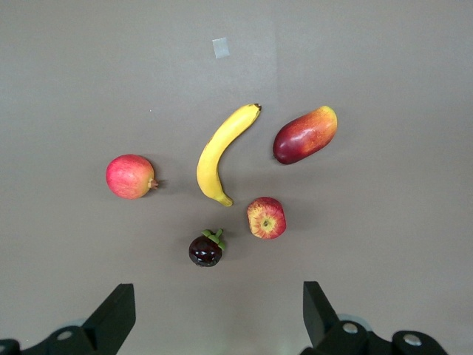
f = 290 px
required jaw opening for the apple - 6 cm
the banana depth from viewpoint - 48 cm
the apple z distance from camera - 48 cm
